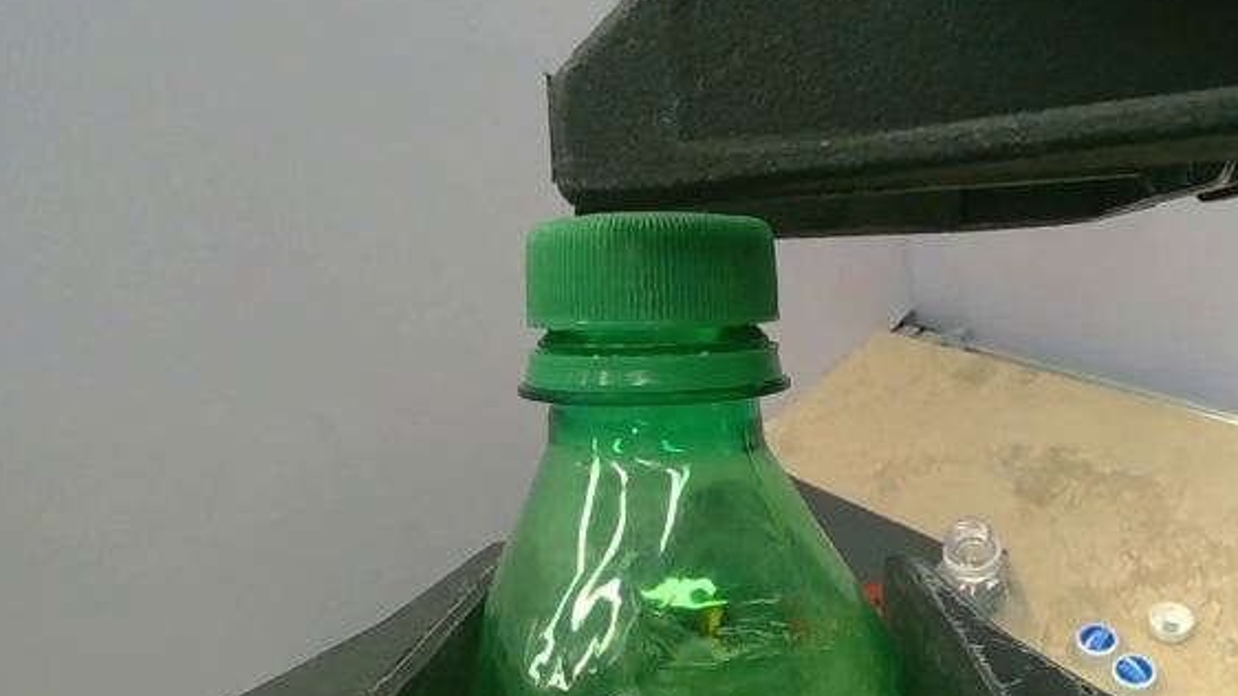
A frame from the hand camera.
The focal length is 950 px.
the green cap near (653, 285) breadth	2.0 centimeters
the green cap near (653, 285) maximum length	2.8 centimeters
